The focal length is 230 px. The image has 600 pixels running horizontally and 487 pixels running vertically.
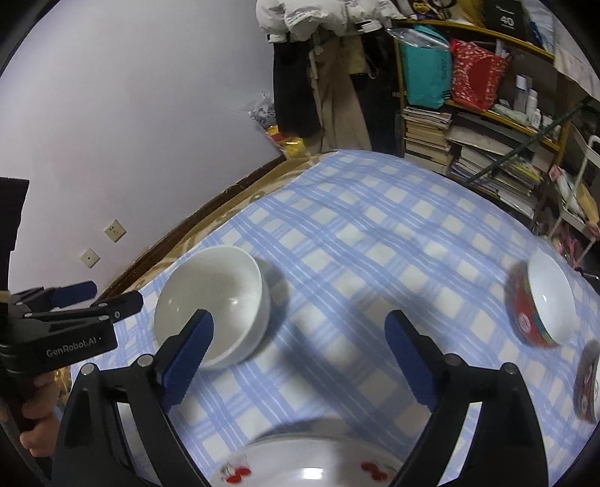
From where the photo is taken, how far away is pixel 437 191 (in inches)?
12.18

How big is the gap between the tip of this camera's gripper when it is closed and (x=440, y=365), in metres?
0.082

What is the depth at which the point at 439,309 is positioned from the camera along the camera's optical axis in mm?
203

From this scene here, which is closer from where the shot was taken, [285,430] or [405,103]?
[285,430]

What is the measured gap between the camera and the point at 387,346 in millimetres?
196

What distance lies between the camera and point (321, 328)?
0.223 meters

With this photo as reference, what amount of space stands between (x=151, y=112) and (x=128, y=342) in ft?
2.985

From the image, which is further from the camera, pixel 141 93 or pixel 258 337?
pixel 141 93

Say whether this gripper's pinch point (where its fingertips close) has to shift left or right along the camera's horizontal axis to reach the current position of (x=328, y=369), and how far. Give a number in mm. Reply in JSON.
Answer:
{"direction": "right", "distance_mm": 26}

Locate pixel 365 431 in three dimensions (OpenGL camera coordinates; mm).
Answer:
(59, -162, -152)

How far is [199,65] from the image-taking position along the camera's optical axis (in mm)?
692

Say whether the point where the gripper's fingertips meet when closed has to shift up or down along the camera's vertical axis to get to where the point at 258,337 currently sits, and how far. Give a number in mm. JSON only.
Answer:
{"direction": "down", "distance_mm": 45}

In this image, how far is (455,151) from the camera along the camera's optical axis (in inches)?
28.54

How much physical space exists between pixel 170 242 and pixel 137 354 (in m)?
0.942

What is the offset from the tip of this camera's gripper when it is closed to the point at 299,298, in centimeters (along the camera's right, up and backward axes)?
(-0.1, -1.8, -12.0)

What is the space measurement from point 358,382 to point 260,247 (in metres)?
0.213

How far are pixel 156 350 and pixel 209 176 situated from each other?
967 millimetres

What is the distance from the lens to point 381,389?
172 millimetres

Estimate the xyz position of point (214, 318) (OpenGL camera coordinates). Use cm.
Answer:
(-10.3, -8.5, -26.0)

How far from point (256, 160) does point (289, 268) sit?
102.1 centimetres

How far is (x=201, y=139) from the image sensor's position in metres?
0.909

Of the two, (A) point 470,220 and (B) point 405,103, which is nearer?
(A) point 470,220

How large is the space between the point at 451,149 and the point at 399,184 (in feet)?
2.233

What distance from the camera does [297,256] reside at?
0.289 meters

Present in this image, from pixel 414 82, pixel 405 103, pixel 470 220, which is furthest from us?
pixel 405 103

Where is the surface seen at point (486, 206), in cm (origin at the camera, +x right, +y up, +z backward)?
(29.6, 6.7, -27.3)

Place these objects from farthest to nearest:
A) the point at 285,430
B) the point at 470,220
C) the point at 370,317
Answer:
the point at 470,220 > the point at 370,317 > the point at 285,430
